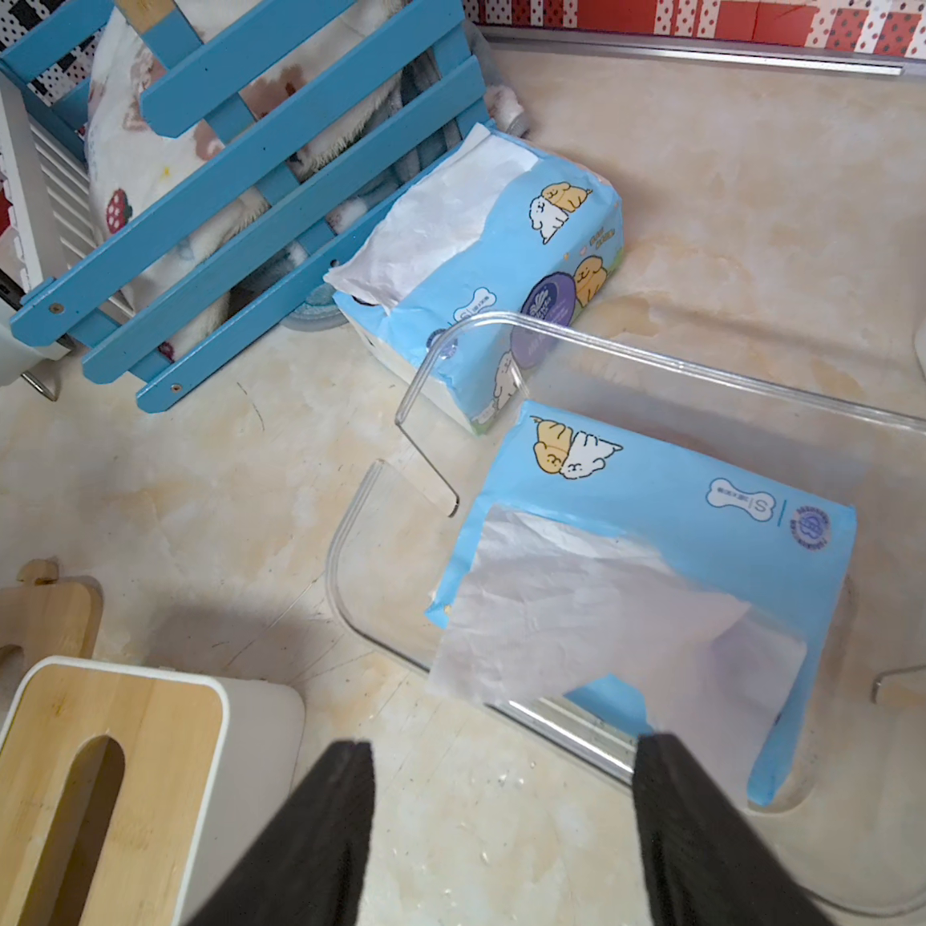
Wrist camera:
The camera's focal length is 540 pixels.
Would a coin placed midway between the blue crib located at (210, 71) and the boxed light-blue tissue pack located at (750, 535) be on the left of the boxed light-blue tissue pack located at (750, 535) in the photo?
Yes
If you cropped inward from the left edge of this photo, which would be cut off first, the blue crib located at (210, 71) or the boxed light-blue tissue pack located at (750, 535)?
The blue crib
